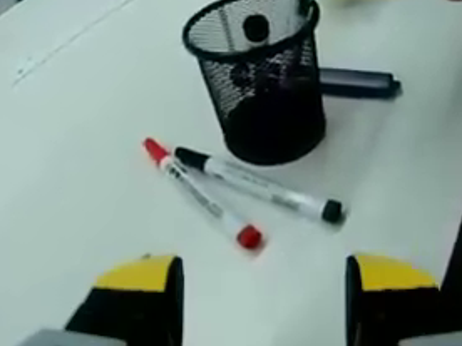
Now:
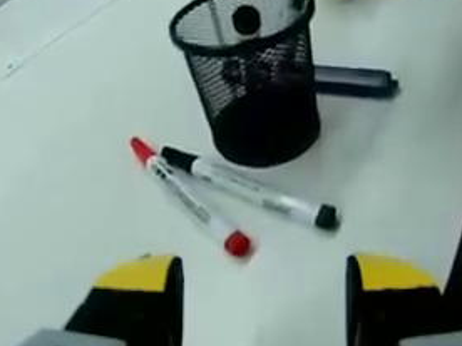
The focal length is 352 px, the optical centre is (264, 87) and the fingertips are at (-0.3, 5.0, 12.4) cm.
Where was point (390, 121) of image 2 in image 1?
[392, 121]
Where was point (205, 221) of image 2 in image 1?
[218, 216]
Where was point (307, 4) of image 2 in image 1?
[312, 11]
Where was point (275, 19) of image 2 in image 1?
[282, 26]
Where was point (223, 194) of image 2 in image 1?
[234, 191]
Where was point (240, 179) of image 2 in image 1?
[250, 177]
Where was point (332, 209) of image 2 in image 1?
[338, 204]
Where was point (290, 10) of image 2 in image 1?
[296, 17]
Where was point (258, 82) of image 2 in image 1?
[267, 86]
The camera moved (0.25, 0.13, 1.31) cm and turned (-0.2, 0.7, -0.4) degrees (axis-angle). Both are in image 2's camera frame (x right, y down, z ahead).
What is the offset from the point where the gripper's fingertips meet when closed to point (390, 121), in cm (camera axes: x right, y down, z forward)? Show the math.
Same point in image 1: (392, 121)
Lens distortion: small
Without the rotation = (392, 121) rotated by (0.2, -0.7, 0.4) degrees = (387, 120)
Parallax in x = 387 - 390 = -3 px, too small to triangulate
Estimated depth ~ 24.9 cm
Right of the camera ~ 9.4 cm
Down from the camera ~ 2.5 cm
From the fingertips = (right, down, depth) - fingertips = (9.4, 2.5, 24.9) - (-0.3, 5.0, 12.4) = (9.7, -2.5, 12.5) cm
Between the fingers? no
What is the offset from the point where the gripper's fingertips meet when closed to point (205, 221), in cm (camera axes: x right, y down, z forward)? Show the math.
Same point in image 1: (218, 216)
Lens distortion: small
Without the rotation = (218, 216) rotated by (0.2, -0.7, 0.4) degrees = (213, 214)
Parallax in x = 213 - 205 = 8 px, too small to triangulate
Estimated depth ~ 19.7 cm
Right of the camera ~ -3.5 cm
Down from the camera ~ 7.9 cm
From the fingertips = (right, down, depth) - fingertips = (-3.5, 7.9, 19.7) - (-0.3, 5.0, 12.4) = (-3.2, 2.9, 7.3) cm
Between the fingers? no
